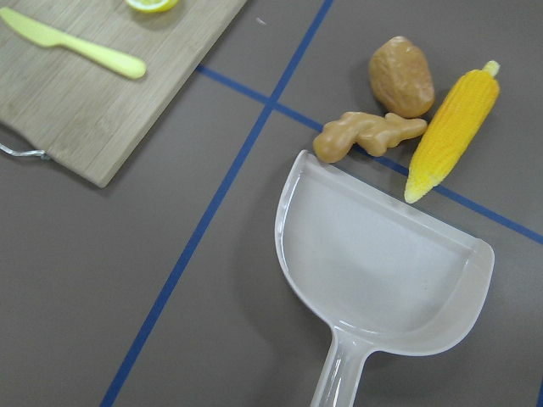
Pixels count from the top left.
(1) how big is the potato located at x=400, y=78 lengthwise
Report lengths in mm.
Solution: About 89 millimeters.
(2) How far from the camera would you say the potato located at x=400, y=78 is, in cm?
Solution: The depth is 43.3 centimeters.
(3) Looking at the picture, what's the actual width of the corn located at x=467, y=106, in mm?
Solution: My estimate is 46 millimeters.
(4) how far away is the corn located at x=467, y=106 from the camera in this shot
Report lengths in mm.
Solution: Around 433 millimeters.
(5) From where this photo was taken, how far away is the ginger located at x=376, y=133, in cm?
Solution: Close to 43.2 centimeters.
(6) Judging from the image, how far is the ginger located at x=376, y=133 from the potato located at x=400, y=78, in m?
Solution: About 0.067 meters.
